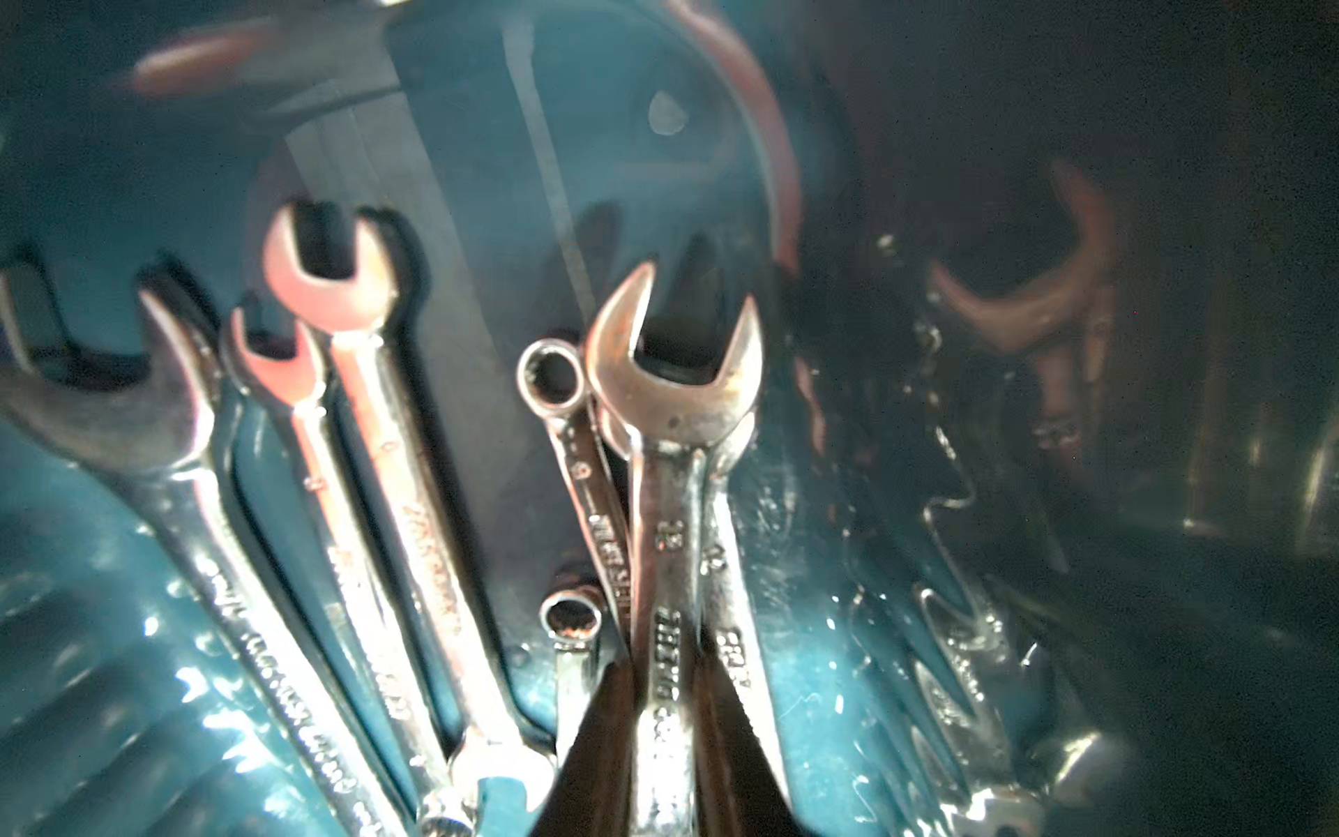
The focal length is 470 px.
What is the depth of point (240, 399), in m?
0.081
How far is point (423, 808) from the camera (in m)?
0.111
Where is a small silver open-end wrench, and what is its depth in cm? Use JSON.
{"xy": [569, 425], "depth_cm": 8.2}
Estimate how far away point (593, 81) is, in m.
0.066
